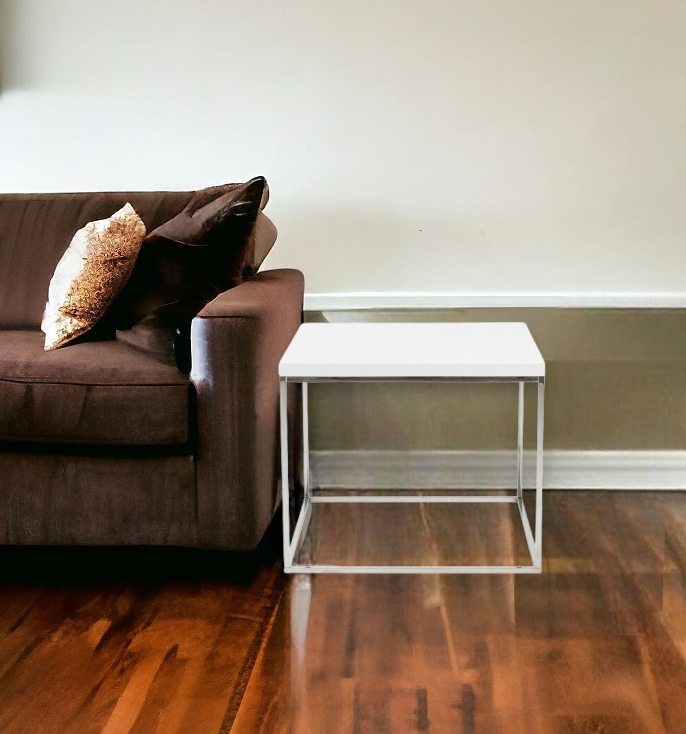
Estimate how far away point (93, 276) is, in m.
2.043
